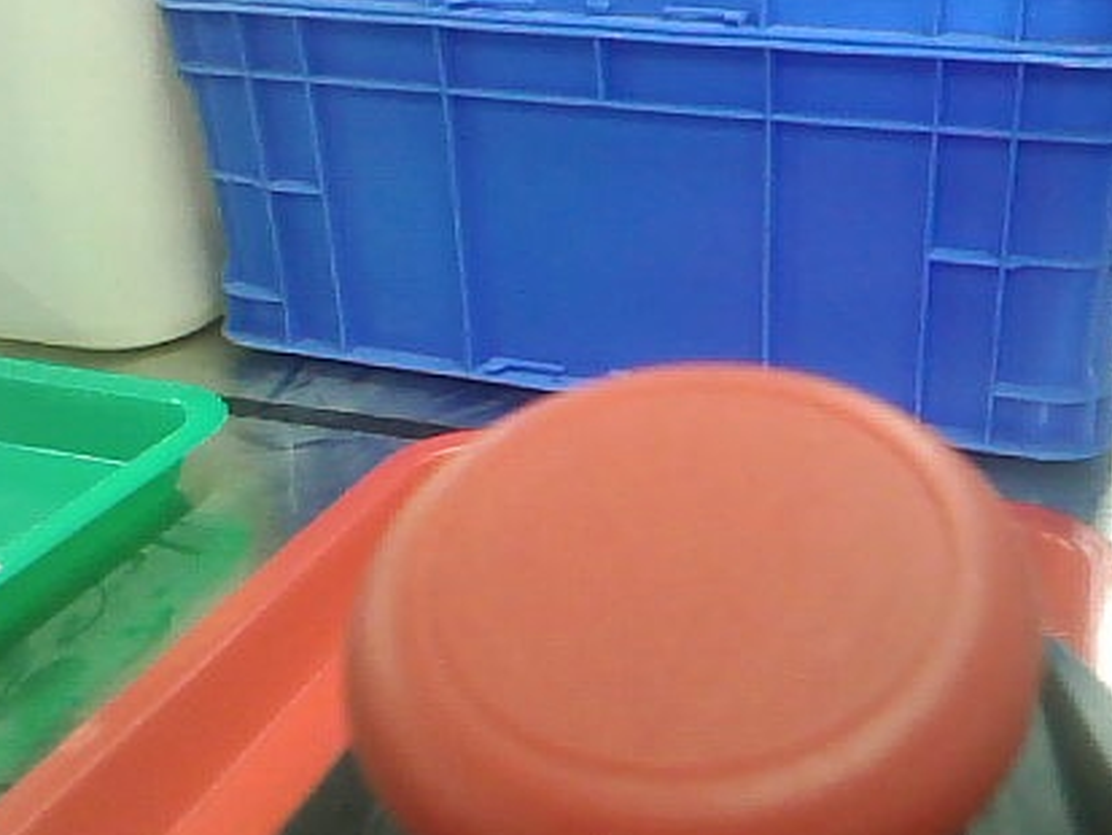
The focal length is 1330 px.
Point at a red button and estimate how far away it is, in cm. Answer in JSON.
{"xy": [696, 645], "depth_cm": 7.2}
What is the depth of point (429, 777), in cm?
6.8
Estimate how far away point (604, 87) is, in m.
0.518
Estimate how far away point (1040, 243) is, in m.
0.494
